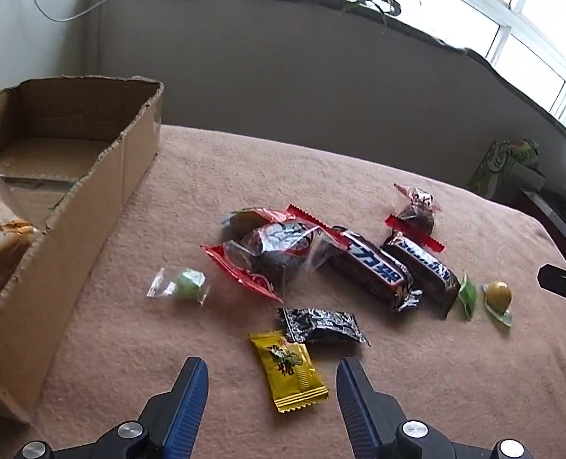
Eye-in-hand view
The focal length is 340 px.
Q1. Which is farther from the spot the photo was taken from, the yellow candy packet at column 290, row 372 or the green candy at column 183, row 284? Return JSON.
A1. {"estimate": "green candy"}

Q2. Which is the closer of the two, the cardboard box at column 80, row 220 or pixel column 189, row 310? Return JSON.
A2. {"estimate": "cardboard box at column 80, row 220"}

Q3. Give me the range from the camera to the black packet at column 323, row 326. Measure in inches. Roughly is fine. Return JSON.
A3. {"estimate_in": 7}

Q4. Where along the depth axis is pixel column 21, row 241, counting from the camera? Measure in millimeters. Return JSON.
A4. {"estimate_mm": 128}

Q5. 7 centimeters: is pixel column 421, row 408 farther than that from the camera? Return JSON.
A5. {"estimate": true}

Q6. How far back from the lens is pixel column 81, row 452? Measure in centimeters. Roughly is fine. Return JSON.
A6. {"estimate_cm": 6}

